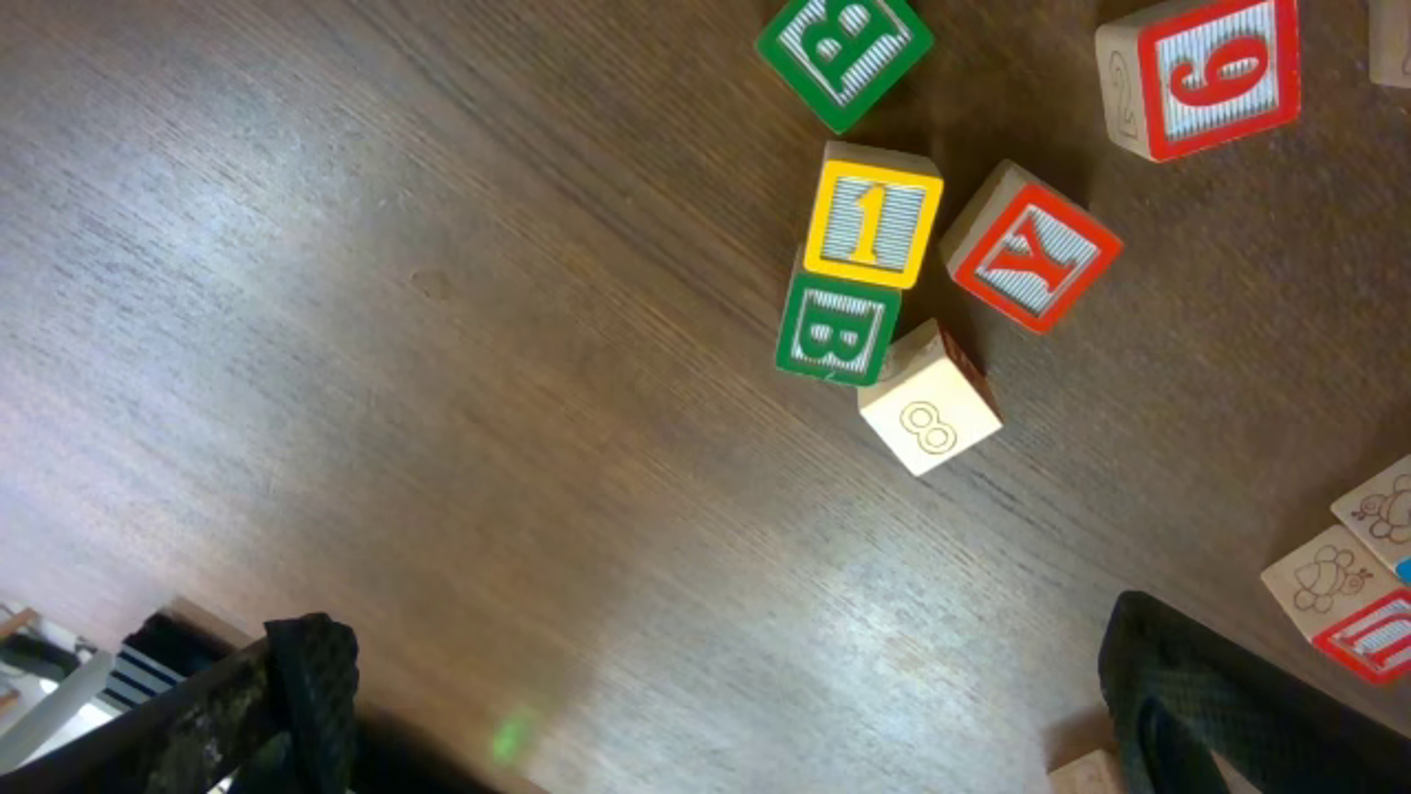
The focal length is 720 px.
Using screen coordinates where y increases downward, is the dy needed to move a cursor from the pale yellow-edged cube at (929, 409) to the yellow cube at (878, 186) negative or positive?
negative
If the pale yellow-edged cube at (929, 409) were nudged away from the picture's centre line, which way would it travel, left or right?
right
